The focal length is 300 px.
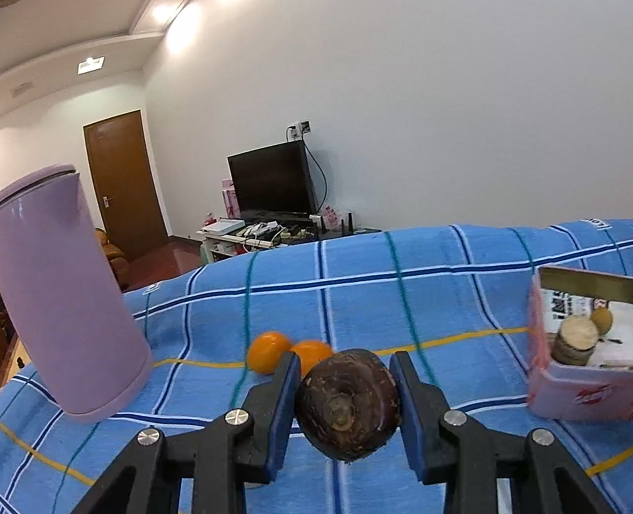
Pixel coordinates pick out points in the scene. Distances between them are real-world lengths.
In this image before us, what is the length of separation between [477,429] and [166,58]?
4035 mm

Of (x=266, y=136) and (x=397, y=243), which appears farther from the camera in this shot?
(x=266, y=136)

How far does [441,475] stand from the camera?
0.057 metres

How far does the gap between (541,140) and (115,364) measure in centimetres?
138.8

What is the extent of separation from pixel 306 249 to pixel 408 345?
156 mm

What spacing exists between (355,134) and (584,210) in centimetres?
117.6

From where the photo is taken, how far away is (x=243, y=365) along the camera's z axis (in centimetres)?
26.2

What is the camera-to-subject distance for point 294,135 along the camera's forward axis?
1.777 m

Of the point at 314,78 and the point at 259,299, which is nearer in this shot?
the point at 259,299

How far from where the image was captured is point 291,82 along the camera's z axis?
1665 mm

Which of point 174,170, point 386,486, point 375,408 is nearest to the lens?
point 375,408

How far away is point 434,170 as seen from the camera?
129.3 centimetres

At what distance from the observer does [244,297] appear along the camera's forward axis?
308mm

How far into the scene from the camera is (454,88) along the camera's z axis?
1.066 metres

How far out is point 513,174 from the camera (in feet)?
3.404

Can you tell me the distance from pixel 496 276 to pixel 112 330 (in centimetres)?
38.7

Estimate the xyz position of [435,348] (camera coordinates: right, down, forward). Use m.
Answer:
(0.100, 0.077, 0.234)

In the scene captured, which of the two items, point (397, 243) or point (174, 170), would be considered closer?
point (397, 243)

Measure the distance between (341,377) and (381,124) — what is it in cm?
150.6

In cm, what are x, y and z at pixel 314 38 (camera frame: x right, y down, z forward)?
(-4.2, -127.8, 142.9)

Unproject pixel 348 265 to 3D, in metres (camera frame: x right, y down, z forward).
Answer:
(0.033, 0.008, 0.312)

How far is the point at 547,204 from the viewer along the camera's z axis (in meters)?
0.964

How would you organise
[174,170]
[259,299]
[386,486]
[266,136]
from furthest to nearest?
[174,170]
[266,136]
[259,299]
[386,486]
